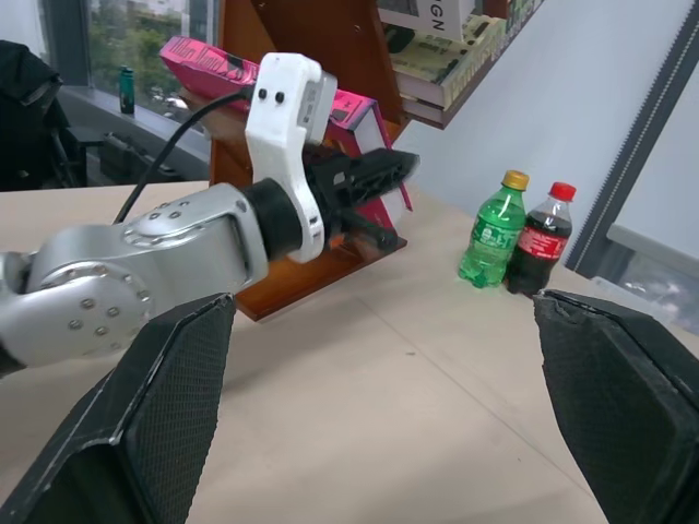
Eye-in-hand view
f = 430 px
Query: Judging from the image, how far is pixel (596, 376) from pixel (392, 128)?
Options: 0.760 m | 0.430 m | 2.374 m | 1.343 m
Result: 0.430 m
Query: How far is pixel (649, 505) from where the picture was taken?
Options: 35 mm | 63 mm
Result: 63 mm
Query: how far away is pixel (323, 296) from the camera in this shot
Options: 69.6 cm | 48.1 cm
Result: 48.1 cm
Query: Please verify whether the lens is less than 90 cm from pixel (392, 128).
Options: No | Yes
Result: Yes
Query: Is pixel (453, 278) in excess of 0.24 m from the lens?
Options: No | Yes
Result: Yes
